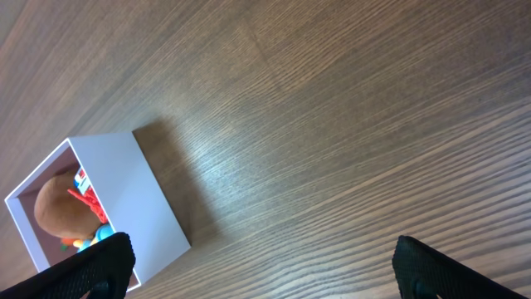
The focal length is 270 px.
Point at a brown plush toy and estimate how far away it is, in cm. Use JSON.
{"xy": [65, 217], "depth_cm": 35.7}
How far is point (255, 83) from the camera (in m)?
0.308
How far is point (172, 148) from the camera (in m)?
0.367
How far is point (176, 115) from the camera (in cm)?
35.8
